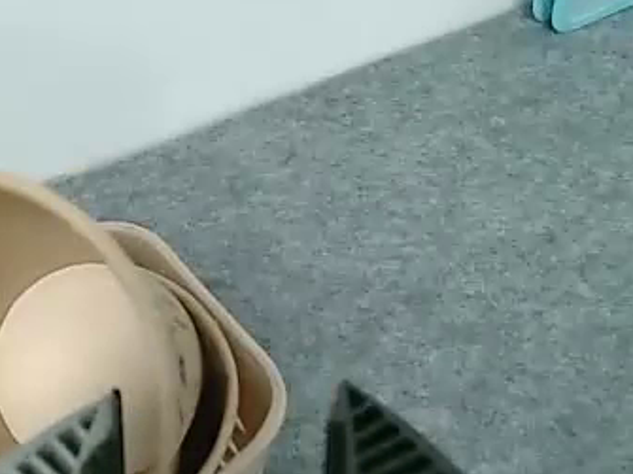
> Which of the spot at pixel <556, 201> or the spot at pixel <622, 10> is the shorter distance from the camera?
The spot at pixel <556, 201>
> Estimate the distance that separates the spot at pixel <537, 59> and the spot at pixel <556, 201>.
88mm
> Tell me the distance between the camera and the spot at pixel <537, 59>.
454mm
